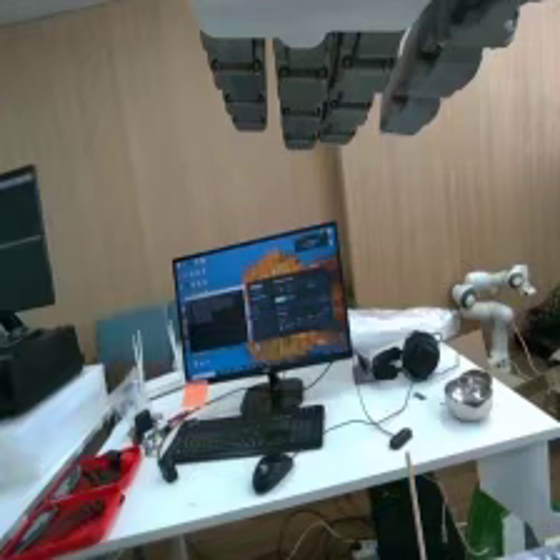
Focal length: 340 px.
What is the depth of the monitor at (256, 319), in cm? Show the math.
Actual span ≈ 53.7 cm
Opposite edges: (180, 328), (346, 309)
Span in the image = sqrt((346 - 180)^2 + (328 - 309)^2) = 167 px
Distance from the camera = focal length * actual span / span in the image = 340 * 53.7 / 167 = 109.3 cm
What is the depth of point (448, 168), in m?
2.601
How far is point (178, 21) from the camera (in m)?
2.481
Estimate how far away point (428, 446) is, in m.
0.762
